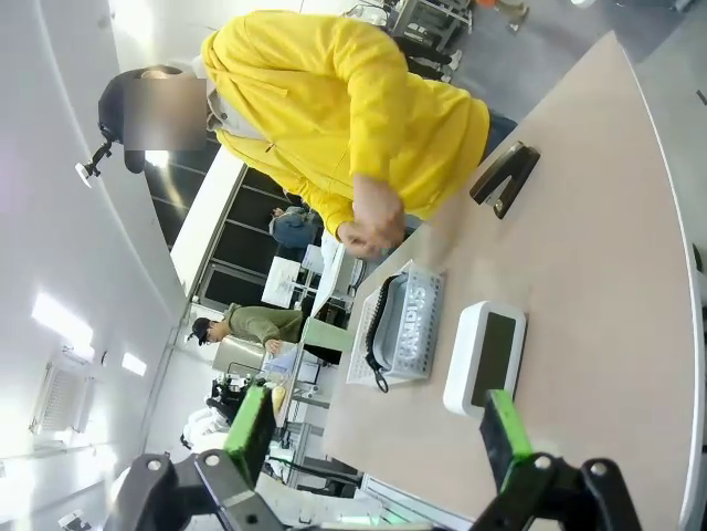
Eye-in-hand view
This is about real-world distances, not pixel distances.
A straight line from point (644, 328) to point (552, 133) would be 36 centimetres long.
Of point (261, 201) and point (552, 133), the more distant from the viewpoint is point (261, 201).
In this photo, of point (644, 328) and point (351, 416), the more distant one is point (351, 416).
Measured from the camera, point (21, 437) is 270 centimetres away.
